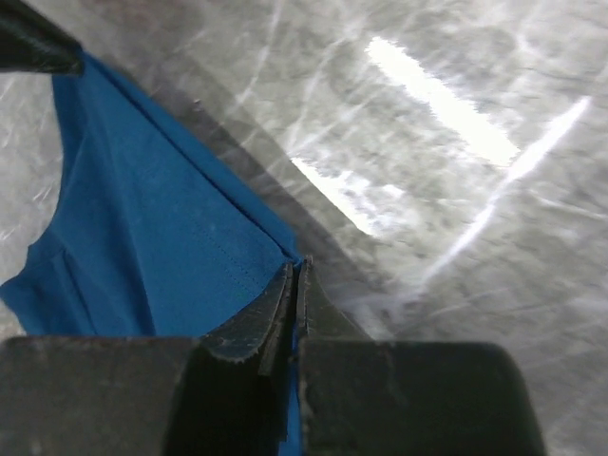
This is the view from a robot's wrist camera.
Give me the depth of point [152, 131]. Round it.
About 19 centimetres.
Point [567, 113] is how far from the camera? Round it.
About 12 centimetres.
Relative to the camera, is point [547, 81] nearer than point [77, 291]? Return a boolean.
True
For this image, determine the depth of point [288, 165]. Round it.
About 18 centimetres.
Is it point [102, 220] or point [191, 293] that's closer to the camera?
Point [191, 293].
